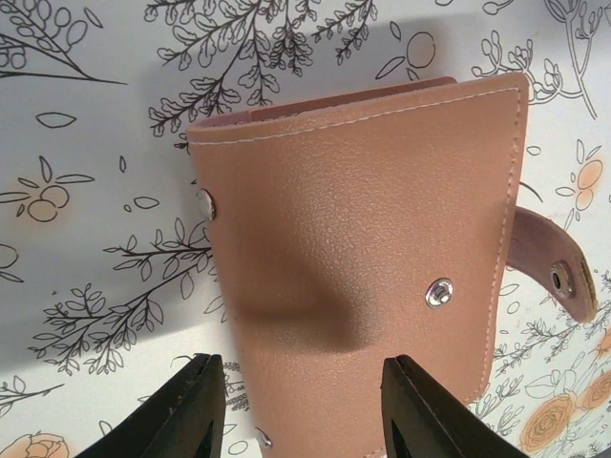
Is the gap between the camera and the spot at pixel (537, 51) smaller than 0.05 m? No.
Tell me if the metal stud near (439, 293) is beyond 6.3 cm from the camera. Yes.
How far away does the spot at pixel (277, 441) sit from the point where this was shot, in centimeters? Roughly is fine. 11 cm.
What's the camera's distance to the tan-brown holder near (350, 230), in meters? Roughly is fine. 0.09 m.
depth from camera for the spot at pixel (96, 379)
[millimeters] 102 mm.
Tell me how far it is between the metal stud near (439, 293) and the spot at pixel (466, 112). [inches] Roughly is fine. 2 in.
